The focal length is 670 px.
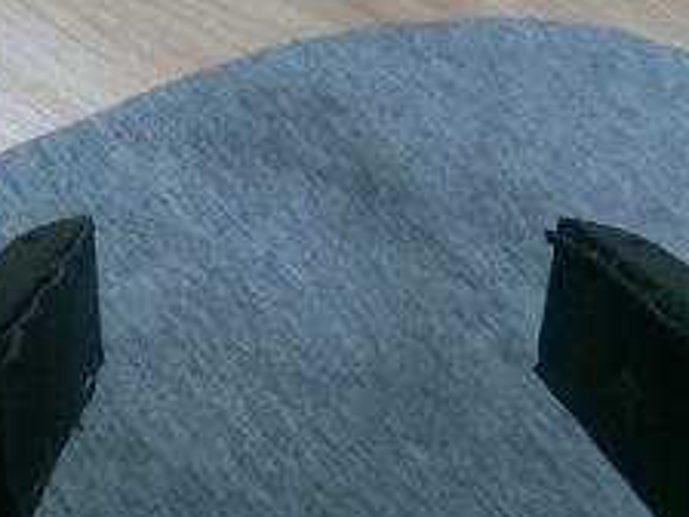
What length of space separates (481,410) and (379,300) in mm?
27

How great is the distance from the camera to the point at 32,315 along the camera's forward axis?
0.223 feet

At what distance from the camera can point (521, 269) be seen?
13.6 centimetres

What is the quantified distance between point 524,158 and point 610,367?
66 millimetres

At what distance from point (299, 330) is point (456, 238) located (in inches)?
1.43

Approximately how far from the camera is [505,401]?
12.8 cm

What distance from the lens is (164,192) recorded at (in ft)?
0.410

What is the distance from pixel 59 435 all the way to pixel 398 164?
0.273 ft

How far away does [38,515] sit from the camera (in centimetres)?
10.4

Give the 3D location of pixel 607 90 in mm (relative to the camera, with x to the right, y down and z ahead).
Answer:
(58, -38, 155)

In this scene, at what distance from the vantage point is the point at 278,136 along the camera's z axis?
13.1 cm

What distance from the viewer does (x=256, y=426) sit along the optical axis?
11.7cm

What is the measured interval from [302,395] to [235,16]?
3.38 inches

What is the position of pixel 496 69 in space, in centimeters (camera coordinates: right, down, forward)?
(3.3, -4.1, 14.8)

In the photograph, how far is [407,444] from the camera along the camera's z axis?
0.123 meters

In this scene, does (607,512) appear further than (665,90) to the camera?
No

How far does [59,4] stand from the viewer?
139 millimetres

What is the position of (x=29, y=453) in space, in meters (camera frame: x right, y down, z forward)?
(-0.033, 0.021, 0.068)

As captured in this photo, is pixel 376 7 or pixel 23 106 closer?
pixel 23 106

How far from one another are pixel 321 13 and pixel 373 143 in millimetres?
40
